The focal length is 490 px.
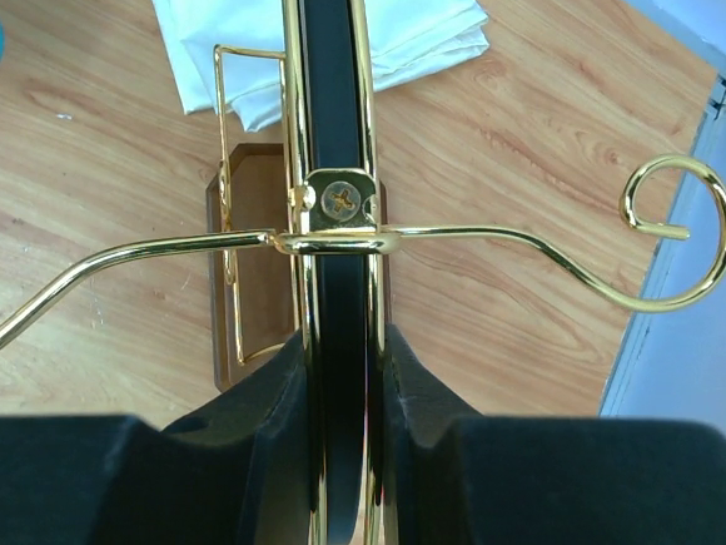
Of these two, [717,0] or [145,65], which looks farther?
[717,0]

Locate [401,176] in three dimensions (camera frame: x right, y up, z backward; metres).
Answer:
(0.033, 0.082, -0.417)

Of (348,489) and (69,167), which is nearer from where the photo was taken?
(348,489)

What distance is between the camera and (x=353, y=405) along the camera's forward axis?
4.54 inches

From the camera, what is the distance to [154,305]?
0.365 metres

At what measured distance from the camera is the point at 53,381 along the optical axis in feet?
1.138

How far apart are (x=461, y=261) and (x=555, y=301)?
0.345 feet

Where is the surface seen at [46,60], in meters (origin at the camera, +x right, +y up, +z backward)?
(-0.224, 0.150, -0.346)

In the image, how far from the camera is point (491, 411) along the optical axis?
1.442ft

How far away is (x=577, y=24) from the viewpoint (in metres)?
0.466

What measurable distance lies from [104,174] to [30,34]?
0.107 meters

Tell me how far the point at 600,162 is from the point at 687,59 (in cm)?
16.4

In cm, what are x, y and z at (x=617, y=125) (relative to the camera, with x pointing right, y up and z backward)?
(25.5, 14.6, -47.8)

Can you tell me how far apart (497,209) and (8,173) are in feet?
1.259

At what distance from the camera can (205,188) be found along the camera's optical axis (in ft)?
1.228

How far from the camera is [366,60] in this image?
10.8 cm

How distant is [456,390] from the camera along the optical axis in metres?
0.430

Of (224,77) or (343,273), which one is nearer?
(343,273)

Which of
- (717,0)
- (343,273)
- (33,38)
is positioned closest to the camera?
(343,273)

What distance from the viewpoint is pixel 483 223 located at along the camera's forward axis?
17.22 inches

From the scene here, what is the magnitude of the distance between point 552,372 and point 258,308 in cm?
28.1

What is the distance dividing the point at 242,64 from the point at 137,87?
0.080 m

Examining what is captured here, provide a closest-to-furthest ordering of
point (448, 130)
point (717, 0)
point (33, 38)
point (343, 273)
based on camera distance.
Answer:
1. point (343, 273)
2. point (33, 38)
3. point (448, 130)
4. point (717, 0)
